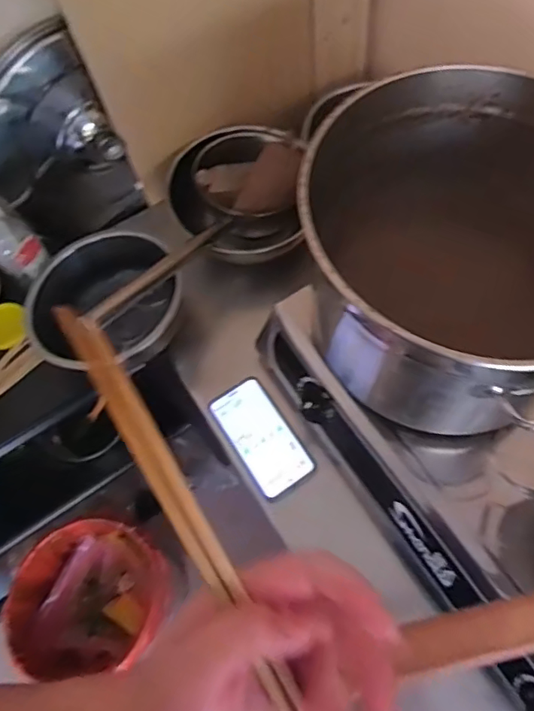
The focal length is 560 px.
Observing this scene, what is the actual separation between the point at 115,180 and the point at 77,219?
0.094 m

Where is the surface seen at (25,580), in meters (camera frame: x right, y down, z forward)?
(-0.486, 0.457, 1.255)

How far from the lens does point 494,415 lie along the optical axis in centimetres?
74.1

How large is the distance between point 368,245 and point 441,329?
0.152 m

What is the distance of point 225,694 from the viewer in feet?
0.883

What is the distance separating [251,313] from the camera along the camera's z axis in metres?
0.963

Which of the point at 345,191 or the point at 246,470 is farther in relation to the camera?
the point at 246,470

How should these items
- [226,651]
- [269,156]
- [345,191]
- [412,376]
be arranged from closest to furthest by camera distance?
[226,651] → [345,191] → [412,376] → [269,156]

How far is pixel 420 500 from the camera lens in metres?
0.773

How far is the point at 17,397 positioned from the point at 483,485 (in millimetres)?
683

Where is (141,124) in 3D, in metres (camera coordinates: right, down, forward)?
(-0.186, -0.350, 0.843)

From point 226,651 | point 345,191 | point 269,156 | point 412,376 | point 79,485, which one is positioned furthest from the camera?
point 79,485

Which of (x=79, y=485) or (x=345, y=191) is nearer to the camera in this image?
(x=345, y=191)

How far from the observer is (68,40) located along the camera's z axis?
0.723m

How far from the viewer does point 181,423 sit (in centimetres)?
119.2

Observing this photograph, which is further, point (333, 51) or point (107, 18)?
point (333, 51)

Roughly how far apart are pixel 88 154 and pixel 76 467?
24.91 inches

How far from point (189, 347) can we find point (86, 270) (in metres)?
0.201

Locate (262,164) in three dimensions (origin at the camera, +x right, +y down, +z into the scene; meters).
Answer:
(-0.005, -0.298, 0.851)

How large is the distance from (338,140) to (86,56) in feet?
1.154

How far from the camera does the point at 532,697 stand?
594mm

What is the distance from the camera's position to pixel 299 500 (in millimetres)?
776

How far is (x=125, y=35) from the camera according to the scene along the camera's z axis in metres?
0.729
